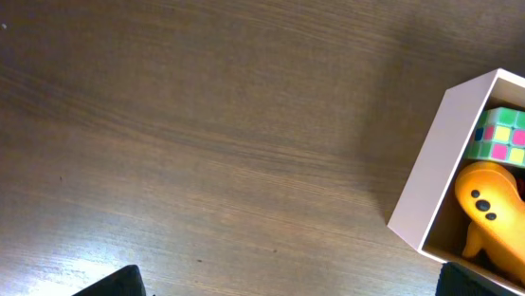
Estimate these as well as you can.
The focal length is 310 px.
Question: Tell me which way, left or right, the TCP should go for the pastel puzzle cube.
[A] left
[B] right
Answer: B

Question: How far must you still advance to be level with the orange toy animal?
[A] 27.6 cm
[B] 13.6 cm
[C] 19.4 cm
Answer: C

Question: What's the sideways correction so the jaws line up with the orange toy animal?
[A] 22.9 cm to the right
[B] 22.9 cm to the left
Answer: A

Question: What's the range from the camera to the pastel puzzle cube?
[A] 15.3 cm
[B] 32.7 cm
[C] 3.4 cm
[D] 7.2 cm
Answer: B

